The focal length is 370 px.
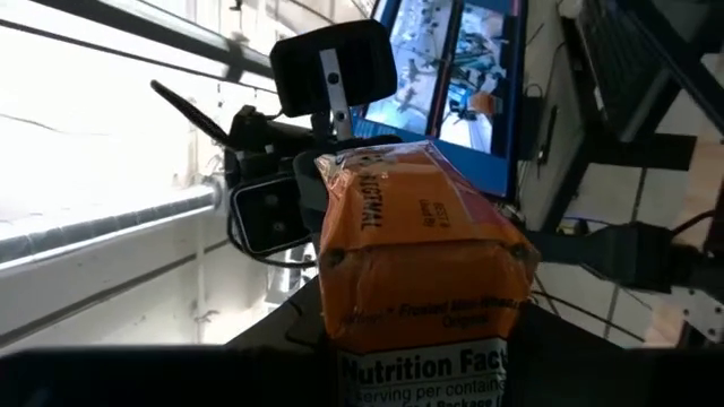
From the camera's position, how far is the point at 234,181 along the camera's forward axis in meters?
0.225

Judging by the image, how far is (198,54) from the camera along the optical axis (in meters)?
2.082

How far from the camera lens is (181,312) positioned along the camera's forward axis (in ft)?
10.589

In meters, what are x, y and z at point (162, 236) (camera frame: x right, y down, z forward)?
(-1.613, 0.239, 2.893)

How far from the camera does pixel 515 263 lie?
0.211ft

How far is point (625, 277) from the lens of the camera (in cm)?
46.3

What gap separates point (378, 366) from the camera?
6.2cm

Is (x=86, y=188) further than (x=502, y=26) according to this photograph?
Yes

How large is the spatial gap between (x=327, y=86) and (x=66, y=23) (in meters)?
1.839

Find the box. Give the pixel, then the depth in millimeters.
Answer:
(419, 260), 61 millimeters

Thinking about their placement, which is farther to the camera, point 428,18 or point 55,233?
point 55,233

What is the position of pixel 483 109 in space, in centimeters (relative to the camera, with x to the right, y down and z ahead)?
(28.6, -23.7, 88.6)

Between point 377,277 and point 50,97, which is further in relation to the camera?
point 50,97

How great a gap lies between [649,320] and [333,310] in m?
0.771

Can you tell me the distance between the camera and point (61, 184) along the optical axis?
2.378m

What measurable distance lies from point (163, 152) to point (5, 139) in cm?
103.3

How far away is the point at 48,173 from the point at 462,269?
3.026 meters

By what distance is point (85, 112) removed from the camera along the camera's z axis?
2.449 m
